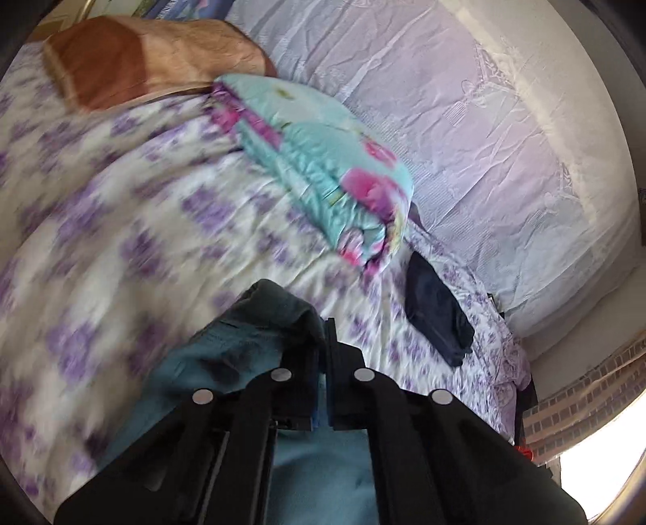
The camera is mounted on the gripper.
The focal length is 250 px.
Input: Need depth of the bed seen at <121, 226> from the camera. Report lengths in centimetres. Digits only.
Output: 15.8
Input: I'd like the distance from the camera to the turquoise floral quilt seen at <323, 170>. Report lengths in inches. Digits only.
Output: 14.4
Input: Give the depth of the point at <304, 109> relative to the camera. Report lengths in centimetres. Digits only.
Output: 38.4
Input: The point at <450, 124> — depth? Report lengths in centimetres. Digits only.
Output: 55.9
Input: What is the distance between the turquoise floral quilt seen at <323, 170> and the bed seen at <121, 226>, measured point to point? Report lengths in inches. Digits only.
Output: 11.5
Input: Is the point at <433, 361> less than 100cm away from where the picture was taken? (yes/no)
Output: Yes.
